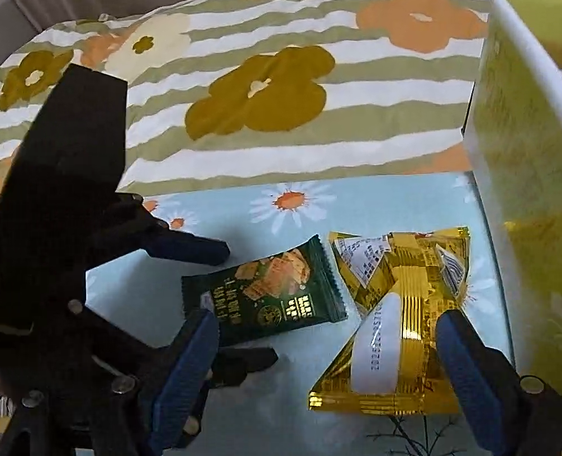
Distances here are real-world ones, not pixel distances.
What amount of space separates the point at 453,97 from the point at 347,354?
1.666ft

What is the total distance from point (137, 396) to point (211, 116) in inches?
22.32

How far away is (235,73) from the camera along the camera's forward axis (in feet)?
2.096

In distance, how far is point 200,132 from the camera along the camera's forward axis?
1.832 ft

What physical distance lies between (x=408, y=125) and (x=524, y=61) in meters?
0.403

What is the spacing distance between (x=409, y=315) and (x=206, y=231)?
0.161 m

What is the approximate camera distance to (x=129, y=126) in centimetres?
65.0

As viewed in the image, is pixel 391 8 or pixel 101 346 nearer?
pixel 101 346

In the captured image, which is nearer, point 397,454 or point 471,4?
point 397,454

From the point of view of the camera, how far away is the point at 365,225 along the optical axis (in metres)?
0.214

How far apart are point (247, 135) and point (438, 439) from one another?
492mm

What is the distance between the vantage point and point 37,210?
2.81 inches

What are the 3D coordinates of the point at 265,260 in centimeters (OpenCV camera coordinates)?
(-1.0, 2.0, 21.1)

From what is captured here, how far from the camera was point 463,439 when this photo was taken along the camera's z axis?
5.34 inches

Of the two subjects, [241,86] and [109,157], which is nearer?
[109,157]

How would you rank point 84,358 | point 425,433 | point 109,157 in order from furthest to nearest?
point 425,433, point 84,358, point 109,157

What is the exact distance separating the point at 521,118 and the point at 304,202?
0.524 ft

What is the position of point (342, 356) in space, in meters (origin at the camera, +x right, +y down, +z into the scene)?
(0.024, 0.054, 0.134)

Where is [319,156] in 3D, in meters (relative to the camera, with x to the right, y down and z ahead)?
(0.054, -0.104, 0.486)

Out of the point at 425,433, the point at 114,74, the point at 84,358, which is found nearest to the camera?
the point at 84,358

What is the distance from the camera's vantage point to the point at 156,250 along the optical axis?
191mm

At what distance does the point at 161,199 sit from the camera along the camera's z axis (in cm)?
29.5

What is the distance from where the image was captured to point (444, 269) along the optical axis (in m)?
0.143
